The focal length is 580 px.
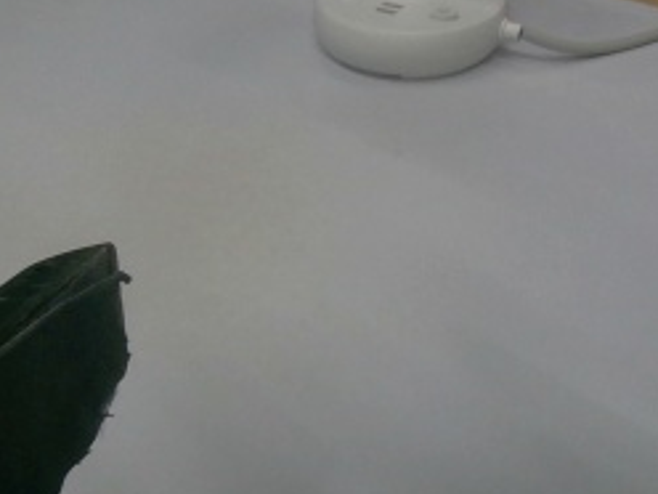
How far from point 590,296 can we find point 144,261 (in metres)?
0.174

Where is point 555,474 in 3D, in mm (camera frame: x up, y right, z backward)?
(-66, 66, -167)

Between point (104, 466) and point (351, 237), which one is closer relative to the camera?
point (104, 466)

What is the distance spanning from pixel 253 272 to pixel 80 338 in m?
0.154

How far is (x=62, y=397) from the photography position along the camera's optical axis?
7.2cm

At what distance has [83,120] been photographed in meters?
0.312

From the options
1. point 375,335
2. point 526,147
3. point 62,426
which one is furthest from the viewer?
point 526,147

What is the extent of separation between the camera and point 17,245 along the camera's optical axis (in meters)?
0.246

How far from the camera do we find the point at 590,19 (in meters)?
0.377

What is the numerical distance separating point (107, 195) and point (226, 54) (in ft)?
0.459

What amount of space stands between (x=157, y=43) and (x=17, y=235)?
0.178 meters

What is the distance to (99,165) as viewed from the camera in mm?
284

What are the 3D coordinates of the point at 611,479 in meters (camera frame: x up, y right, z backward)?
(-0.067, 0.082, -0.165)

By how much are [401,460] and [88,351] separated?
0.121m

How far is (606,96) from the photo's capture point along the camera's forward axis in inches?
12.15

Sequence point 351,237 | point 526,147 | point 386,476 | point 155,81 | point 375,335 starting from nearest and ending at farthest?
point 386,476 → point 375,335 → point 351,237 → point 526,147 → point 155,81

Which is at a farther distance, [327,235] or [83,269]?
[327,235]

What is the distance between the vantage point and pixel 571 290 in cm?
21.5

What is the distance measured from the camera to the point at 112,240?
0.246 metres

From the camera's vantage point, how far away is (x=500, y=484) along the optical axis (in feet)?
0.544

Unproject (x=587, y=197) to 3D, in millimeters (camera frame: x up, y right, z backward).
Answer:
(22, 115, -251)

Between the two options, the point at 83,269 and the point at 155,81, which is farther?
the point at 155,81

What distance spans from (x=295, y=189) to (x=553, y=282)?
118mm
